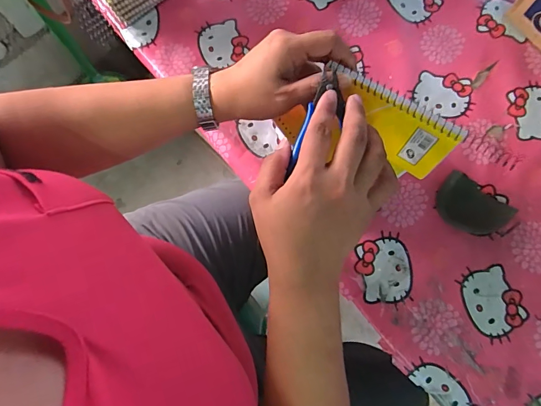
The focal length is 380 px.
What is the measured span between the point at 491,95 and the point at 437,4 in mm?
167

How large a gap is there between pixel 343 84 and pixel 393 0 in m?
0.362

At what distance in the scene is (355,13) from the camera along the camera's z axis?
583 millimetres

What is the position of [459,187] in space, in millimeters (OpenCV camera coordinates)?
(244, -20, 489)

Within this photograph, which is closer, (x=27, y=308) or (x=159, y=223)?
(x=27, y=308)

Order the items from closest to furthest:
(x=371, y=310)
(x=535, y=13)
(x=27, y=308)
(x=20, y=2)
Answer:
(x=27, y=308), (x=371, y=310), (x=535, y=13), (x=20, y=2)

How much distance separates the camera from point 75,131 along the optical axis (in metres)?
0.331

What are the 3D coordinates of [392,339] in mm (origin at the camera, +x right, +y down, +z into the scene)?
(150, 167, 463)

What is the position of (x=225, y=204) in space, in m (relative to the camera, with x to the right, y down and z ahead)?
(-0.064, 0.003, 0.541)

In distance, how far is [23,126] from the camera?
12.72 inches

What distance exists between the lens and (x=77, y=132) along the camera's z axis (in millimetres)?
332

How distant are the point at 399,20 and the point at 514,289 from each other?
1.372ft

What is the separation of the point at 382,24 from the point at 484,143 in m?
0.234

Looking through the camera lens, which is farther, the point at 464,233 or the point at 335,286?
the point at 464,233

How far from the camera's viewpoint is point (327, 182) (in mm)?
271

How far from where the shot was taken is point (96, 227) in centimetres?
26.5

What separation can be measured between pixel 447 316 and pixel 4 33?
1.191 m

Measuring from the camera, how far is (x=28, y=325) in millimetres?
188

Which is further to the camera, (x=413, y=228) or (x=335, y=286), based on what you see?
(x=413, y=228)

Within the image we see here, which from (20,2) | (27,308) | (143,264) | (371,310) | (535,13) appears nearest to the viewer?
(27,308)

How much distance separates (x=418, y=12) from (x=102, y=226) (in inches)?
21.97

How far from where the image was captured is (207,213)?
535 millimetres

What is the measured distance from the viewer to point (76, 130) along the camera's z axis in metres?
0.331
